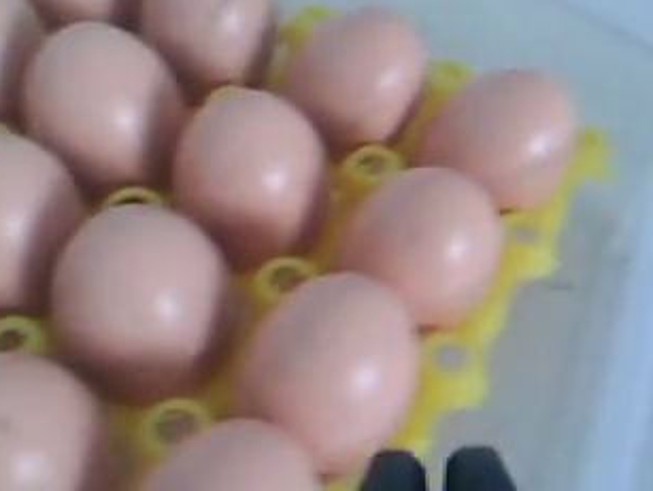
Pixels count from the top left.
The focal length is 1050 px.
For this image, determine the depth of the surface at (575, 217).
0.372 metres, roughly.

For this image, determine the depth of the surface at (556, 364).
0.330 metres, roughly.

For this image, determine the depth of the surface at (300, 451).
0.235 metres, roughly.

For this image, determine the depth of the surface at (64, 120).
0.289 metres, roughly.

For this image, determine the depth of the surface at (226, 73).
0.328 metres, roughly.

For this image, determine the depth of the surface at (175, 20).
0.326 metres, roughly.

